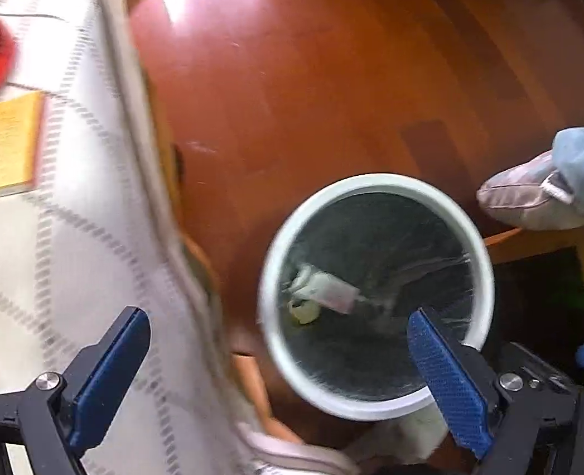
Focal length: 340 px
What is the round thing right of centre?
It's a bin with a white rim and a dark inside, with a bit of rubbish in it.
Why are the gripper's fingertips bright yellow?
They aren't yellow; the gripper's fingertips are dark blue.
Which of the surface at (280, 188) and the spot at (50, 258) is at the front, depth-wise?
The spot at (50, 258).
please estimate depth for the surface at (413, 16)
Approx. 28.3 inches.
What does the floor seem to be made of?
It looks like reddish-brown wood.
